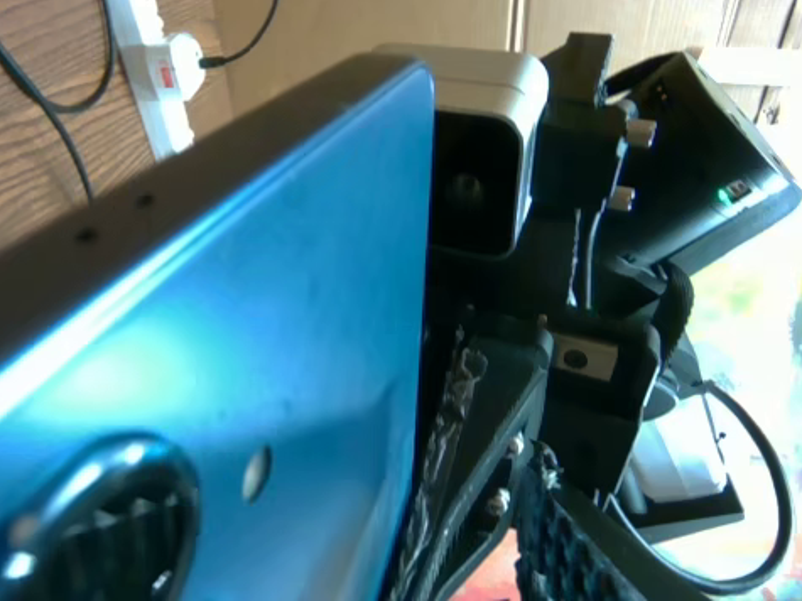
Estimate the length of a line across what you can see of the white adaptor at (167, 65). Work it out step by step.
Real span ~ 6.7 cm
Opposite edges: (129, 78), (201, 54)
Span in the image = sqrt((201 - 129)**2 + (78 - 54)**2) = 76 px
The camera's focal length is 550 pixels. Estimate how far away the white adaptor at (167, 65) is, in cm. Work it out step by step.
Distance from the camera = focal length * real span / span in the image = 550 * 6.7 / 76 = 48.5 cm
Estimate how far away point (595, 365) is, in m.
0.150
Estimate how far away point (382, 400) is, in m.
0.084
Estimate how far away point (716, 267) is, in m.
1.023
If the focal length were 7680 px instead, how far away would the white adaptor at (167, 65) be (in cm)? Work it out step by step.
Distance from the camera = focal length * real span / span in the image = 7680 * 6.7 / 76 = 677.1 cm
